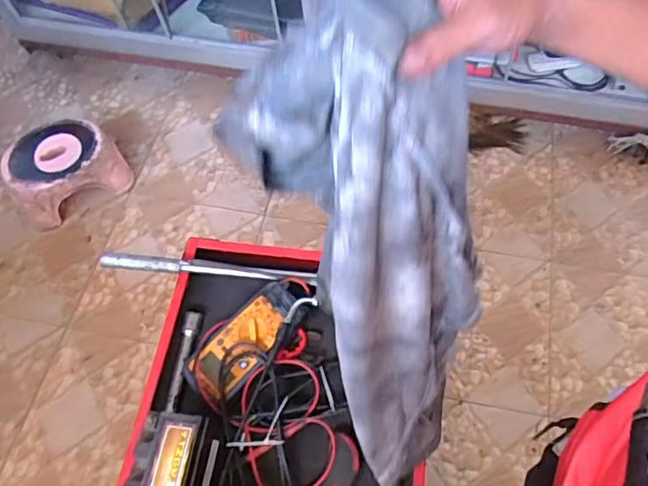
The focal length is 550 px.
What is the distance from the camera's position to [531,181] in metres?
1.617

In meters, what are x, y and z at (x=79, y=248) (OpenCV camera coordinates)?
(-0.671, 0.008, 1.603)

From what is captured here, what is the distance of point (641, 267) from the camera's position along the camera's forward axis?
146.2 centimetres

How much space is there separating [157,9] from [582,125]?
1.296 meters

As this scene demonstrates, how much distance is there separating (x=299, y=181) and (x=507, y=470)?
1126mm

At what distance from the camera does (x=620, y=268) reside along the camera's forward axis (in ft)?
4.820

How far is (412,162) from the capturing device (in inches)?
13.65

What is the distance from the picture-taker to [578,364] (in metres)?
1.357

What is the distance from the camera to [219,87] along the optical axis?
1900 mm

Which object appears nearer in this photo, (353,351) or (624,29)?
(624,29)

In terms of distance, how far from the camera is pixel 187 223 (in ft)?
5.341

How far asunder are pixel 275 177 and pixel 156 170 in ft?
4.637

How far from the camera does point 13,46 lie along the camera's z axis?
6.390ft

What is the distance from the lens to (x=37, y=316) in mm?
1493

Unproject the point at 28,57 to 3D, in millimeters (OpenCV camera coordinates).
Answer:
(-999, -636, 1925)

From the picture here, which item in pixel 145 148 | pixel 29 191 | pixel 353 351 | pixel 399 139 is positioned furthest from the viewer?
pixel 145 148

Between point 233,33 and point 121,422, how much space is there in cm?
108.7

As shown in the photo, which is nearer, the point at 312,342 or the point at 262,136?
the point at 262,136

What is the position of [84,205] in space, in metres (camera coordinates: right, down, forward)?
(-0.683, -0.113, 1.653)

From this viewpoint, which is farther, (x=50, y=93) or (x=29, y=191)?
(x=50, y=93)

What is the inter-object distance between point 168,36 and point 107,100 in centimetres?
34.1

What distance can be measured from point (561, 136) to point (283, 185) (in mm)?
1485

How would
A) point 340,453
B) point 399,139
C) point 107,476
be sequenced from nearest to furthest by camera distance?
point 399,139 → point 340,453 → point 107,476
